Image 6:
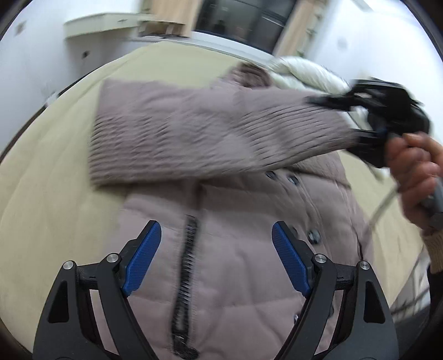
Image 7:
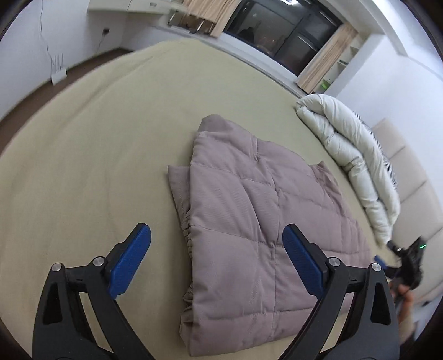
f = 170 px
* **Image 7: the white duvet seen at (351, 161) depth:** 64 cm
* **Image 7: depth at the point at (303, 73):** 234 cm
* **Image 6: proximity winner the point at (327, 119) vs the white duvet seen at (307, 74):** the point at (327, 119)
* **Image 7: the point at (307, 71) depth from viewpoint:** 227 cm
